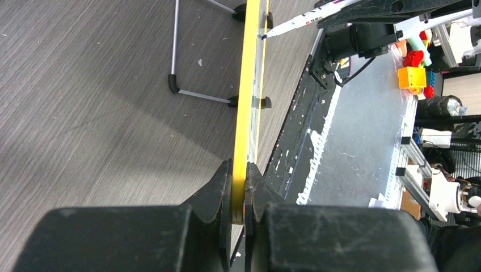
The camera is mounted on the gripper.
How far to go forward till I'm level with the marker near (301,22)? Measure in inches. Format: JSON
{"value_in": 5.5}
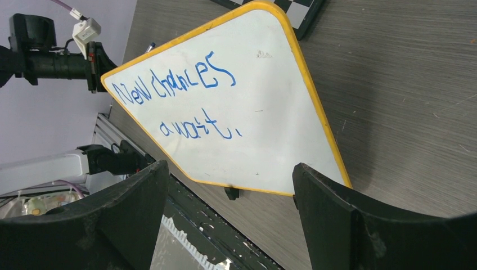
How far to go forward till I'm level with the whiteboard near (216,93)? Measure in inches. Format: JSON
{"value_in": 5.7}
